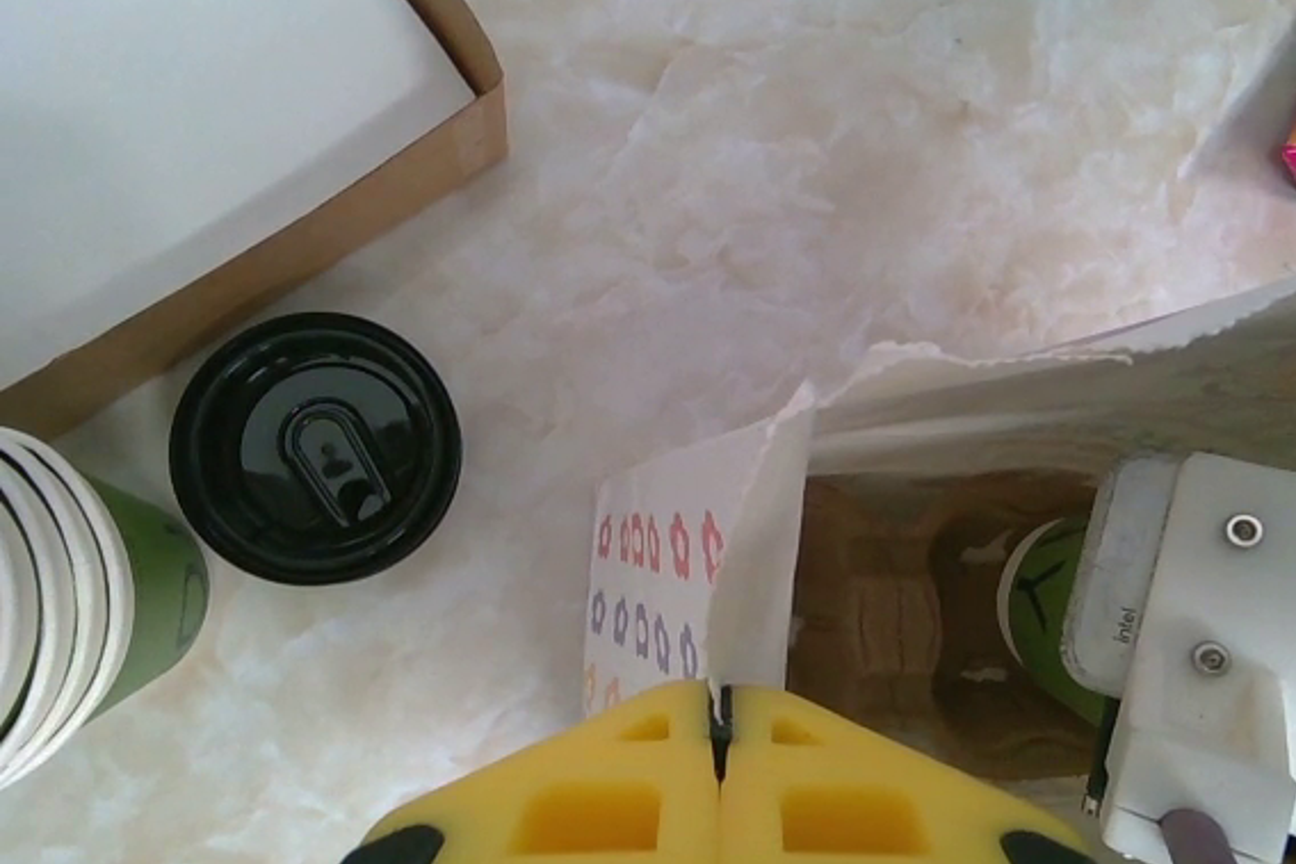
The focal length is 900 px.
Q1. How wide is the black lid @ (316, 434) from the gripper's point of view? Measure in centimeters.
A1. 9.0

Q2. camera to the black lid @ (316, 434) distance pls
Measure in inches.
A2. 12.2

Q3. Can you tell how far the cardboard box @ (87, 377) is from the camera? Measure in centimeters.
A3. 28.3

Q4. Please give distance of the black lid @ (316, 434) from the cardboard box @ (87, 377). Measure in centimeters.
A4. 7.0

